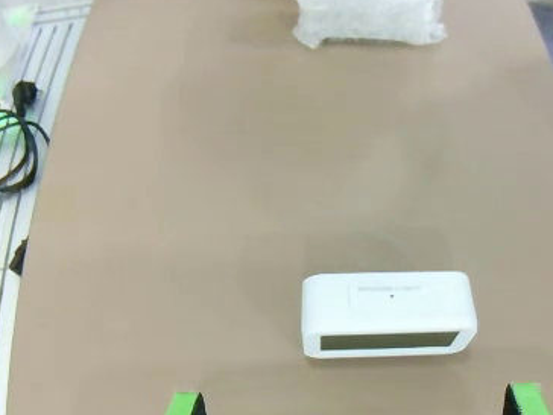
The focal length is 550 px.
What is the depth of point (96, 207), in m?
0.518
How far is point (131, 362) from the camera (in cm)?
45.0
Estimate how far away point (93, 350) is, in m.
0.453
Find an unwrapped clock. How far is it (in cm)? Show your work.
Position in the image: (391, 313)
Edges: (301, 316), (475, 313)
Apparent span = √((475 - 301)² + (316 - 313)²) = 174 px
Physical span ≈ 13.2 cm
Distance = focal length × physical span / apparent span = 550 × 13.2 / 174 = 41.7 cm
